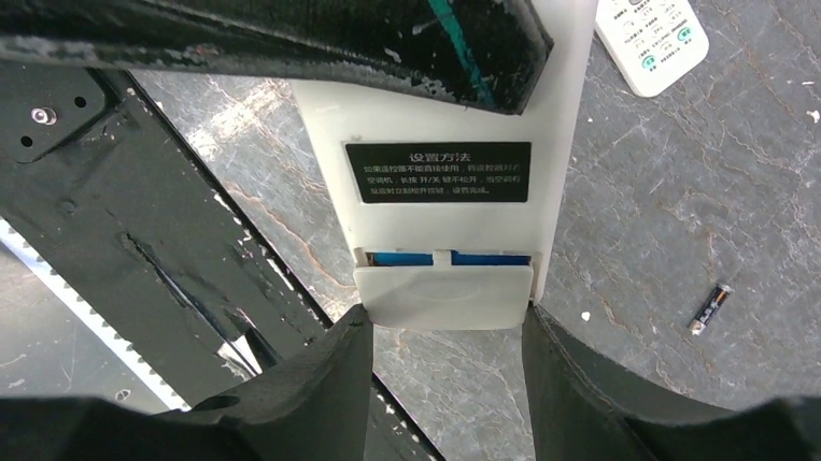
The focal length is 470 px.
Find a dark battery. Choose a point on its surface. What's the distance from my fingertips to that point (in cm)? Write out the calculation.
Where the fingertips would meet: pixel (449, 312), depth: about 14.9 cm
Dark battery: pixel (723, 290), depth: about 33.2 cm
Forward = object depth - fingertip depth = 33.2 - 14.9 = 18.3 cm
Right of the fingertips: about 19.5 cm
Down from the fingertips: about 0.6 cm
Total distance = sqrt(forward^2 + right^2 + down^2) = sqrt(18.3^2 + 19.5^2 + 0.6^2) = 26.7 cm
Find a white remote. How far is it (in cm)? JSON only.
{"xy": [651, 29], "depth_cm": 26.6}
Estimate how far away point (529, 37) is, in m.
0.07
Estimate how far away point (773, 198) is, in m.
0.32
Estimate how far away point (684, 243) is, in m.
0.33
